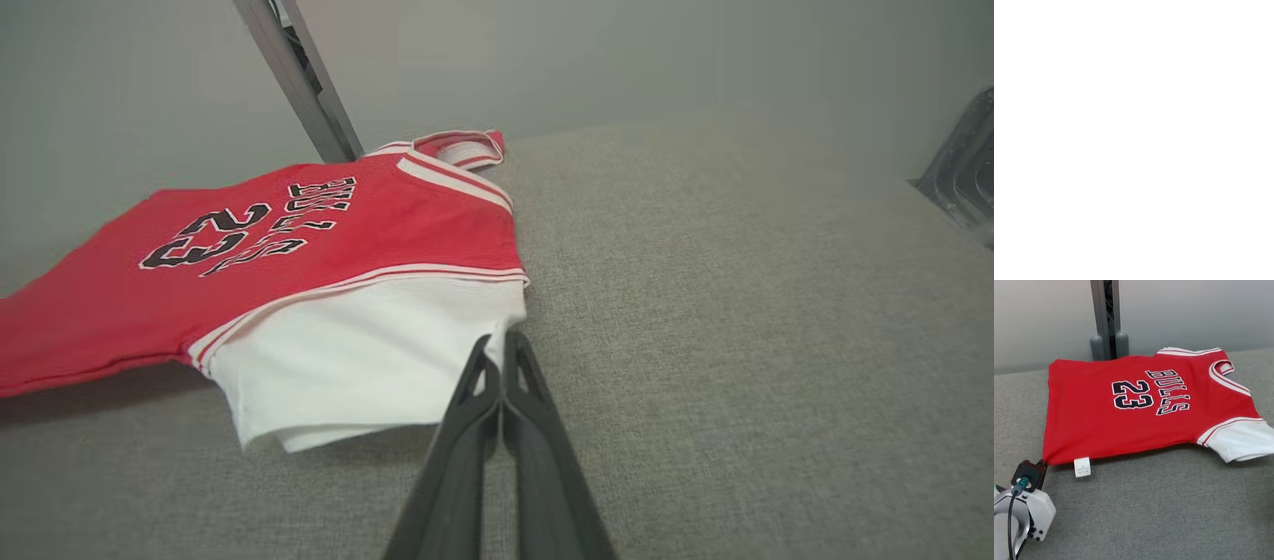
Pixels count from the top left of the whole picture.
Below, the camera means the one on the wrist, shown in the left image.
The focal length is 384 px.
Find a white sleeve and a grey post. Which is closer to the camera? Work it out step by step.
White sleeve: pixel (366, 358), depth ≈ 14.5 cm
Grey post: pixel (298, 79), depth ≈ 52.6 cm
Comparison: 14.5 < 52.6
Answer: white sleeve
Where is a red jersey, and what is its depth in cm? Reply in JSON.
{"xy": [311, 226], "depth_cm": 25.2}
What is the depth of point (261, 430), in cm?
13.0
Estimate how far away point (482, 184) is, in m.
0.245
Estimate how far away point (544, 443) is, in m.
0.069
